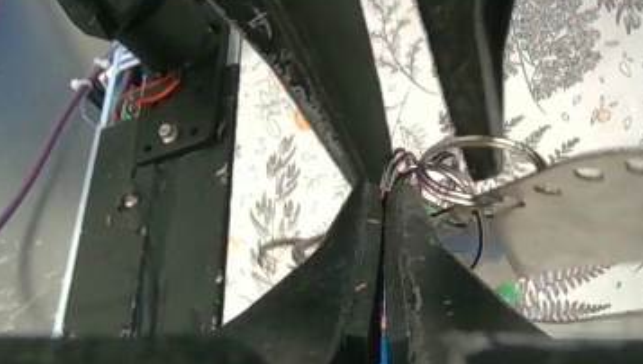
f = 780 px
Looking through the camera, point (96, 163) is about 0.60 metres away.
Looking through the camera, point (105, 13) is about 0.52 metres away.
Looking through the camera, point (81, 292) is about 0.54 metres away.
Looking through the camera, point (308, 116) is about 0.16 metres away.
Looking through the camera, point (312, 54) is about 0.16 metres away.
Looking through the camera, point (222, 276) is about 0.49 metres away.
